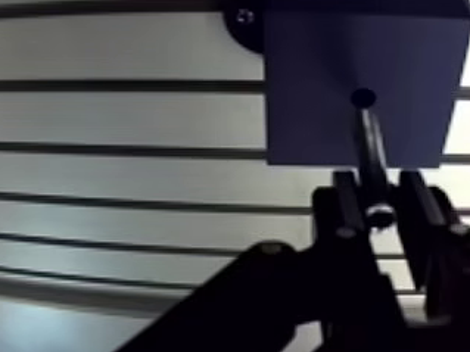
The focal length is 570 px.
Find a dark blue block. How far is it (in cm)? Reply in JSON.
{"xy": [367, 16], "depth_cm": 18.9}
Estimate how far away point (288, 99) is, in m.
0.214
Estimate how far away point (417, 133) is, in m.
0.222
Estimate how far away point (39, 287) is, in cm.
45.6
